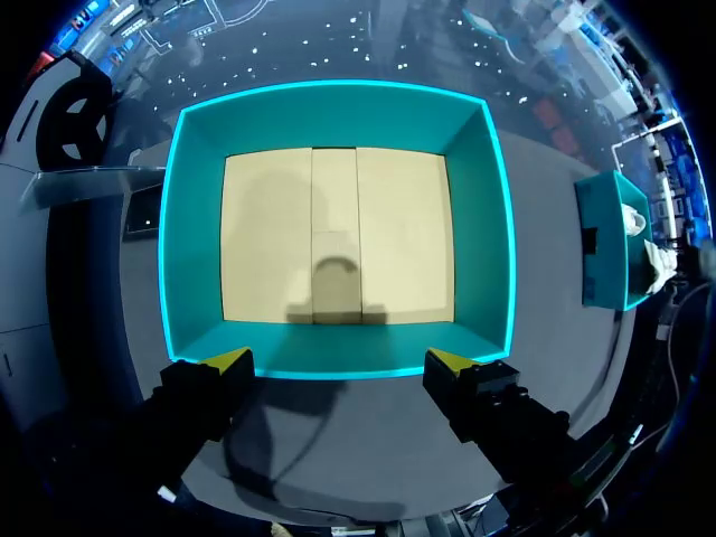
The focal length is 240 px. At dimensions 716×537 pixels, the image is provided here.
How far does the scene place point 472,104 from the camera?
203 mm

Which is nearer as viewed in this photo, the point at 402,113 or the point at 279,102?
the point at 279,102

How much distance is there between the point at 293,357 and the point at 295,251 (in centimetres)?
15.7

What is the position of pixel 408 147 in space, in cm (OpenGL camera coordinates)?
(9.0, 18.4, -32.1)

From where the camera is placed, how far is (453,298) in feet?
1.11

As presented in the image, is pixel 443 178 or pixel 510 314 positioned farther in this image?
pixel 443 178

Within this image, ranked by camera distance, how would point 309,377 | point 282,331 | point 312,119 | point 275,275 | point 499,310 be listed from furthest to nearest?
1. point 275,275
2. point 282,331
3. point 312,119
4. point 499,310
5. point 309,377

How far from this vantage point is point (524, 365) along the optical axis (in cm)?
35.2

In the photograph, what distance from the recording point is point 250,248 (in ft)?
1.07

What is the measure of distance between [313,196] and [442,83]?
1.142 ft

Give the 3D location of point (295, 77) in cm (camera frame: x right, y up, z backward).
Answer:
(-10.0, 34.9, -32.3)

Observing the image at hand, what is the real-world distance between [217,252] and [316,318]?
180 millimetres

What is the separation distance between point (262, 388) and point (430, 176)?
1.419 ft

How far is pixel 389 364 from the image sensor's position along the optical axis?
0.21 metres

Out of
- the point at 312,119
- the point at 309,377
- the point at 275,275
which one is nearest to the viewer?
the point at 309,377

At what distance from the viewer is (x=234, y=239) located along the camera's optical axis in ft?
1.07

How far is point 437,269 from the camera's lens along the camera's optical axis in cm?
33.6

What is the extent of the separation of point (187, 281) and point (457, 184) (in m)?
0.39

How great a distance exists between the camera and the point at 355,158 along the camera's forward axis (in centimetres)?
32.7

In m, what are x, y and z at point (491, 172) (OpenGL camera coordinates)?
(0.160, 0.108, -0.218)

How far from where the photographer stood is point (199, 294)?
26.6 centimetres

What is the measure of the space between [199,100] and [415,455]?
837 mm

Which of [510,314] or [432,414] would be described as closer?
[510,314]
